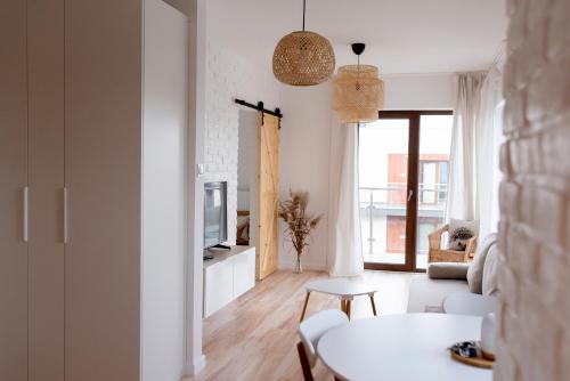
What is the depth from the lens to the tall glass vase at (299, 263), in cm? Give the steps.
Edges: (300, 252), (298, 273)
Actual size across the line of sight ≈ 28.1 cm
Size in pixels = √((300 − 298)² + (273 − 252)²) = 21 px
Focal length ≈ 540 px
Depth = focal length × actual size ÷ size in pixels = 540 × 28.1 ÷ 21 = 722.6 cm
